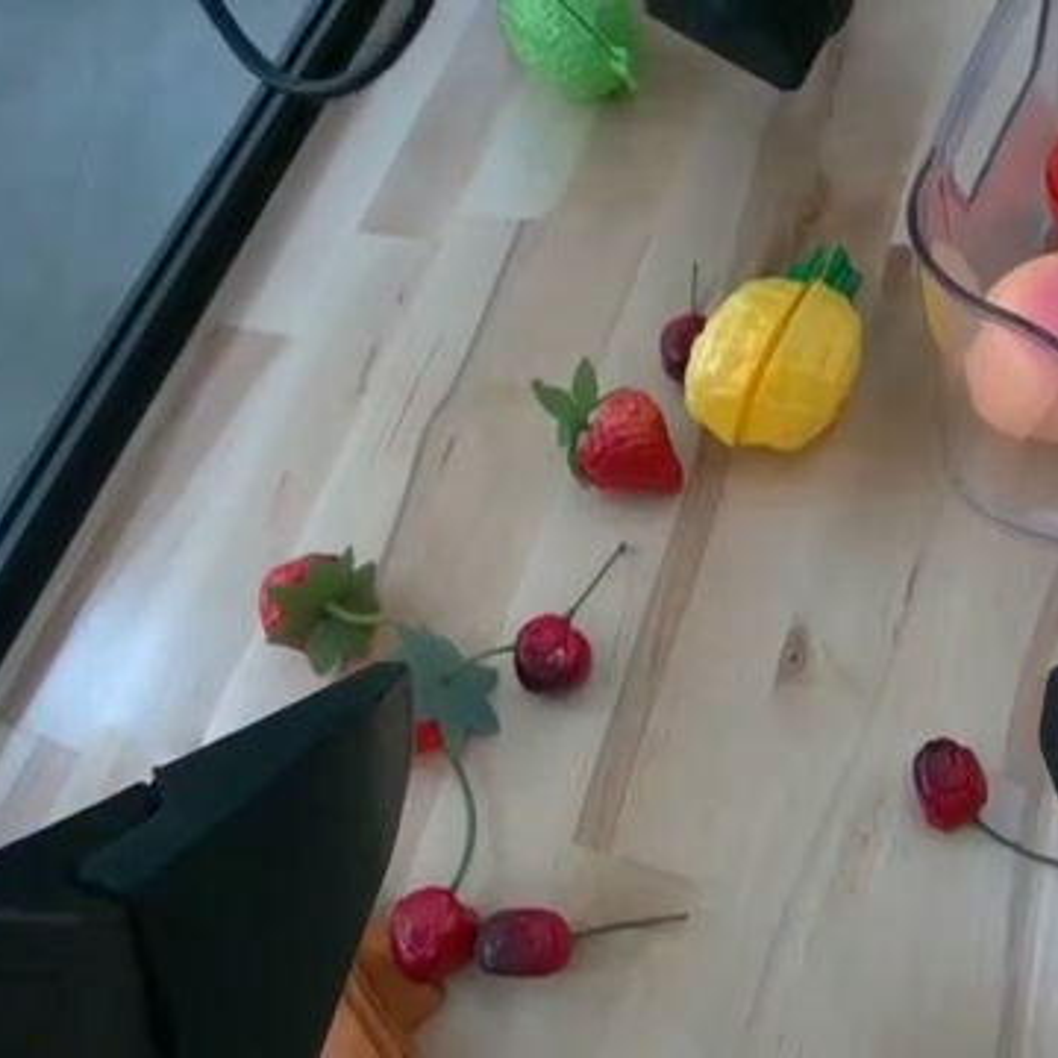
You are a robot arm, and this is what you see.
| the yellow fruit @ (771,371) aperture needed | 4.9 centimetres |
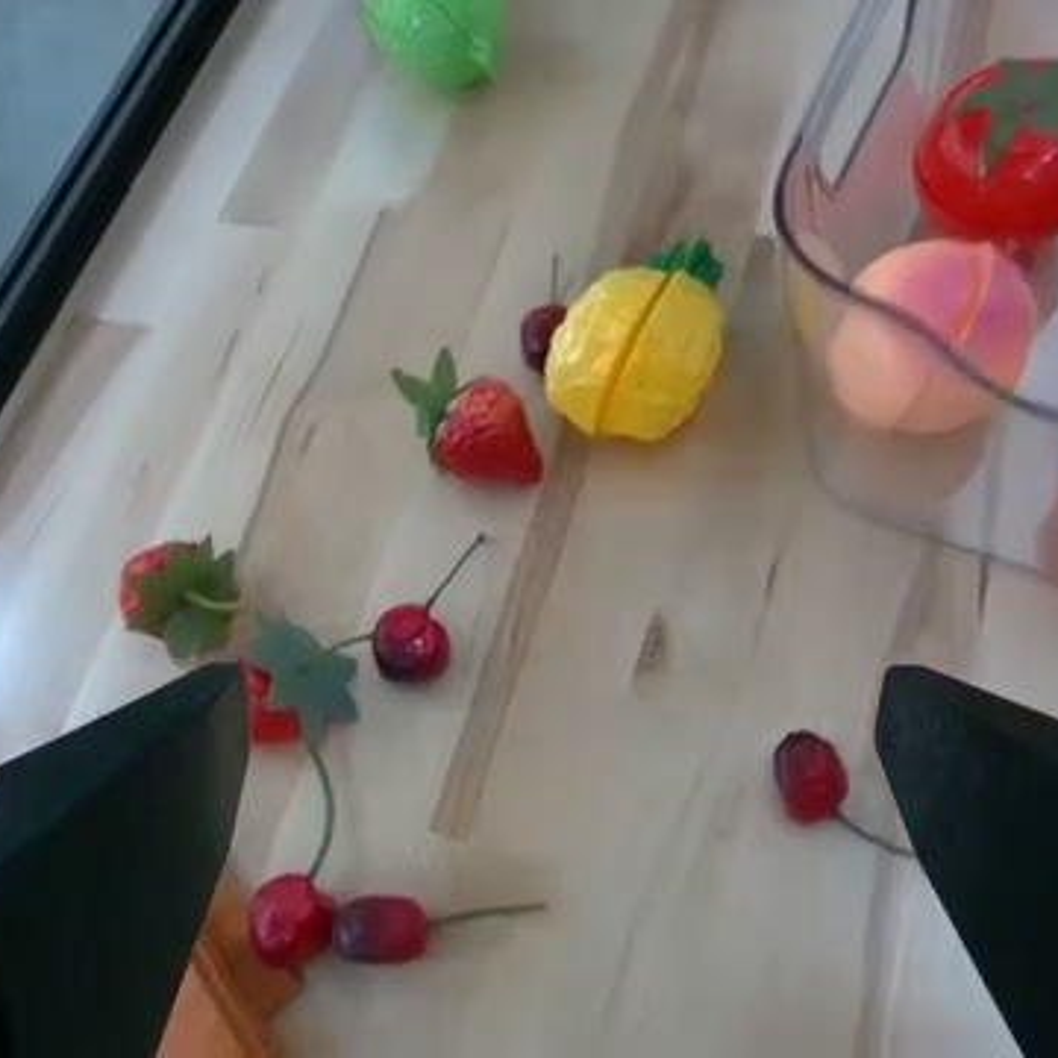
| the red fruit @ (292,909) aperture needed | 2.4 centimetres |
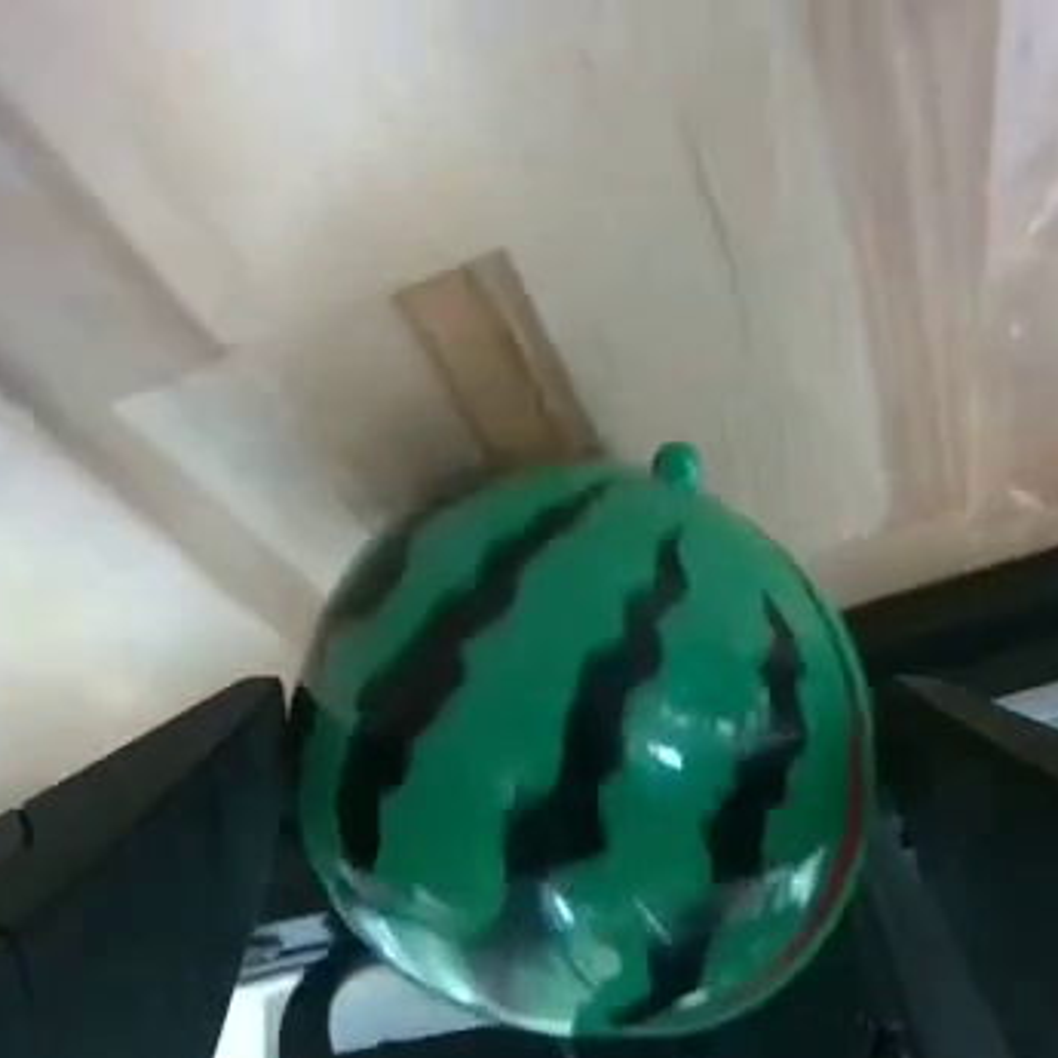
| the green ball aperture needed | 5.4 centimetres |
